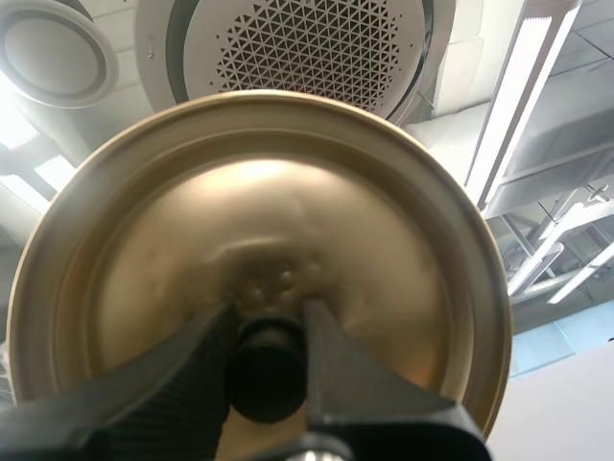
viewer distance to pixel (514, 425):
504 millimeters.
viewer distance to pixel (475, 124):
2199 millimeters.
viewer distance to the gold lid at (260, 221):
137 millimeters.
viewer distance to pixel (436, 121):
2211 millimeters.
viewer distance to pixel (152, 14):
849 millimeters.
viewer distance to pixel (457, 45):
1489 millimeters.
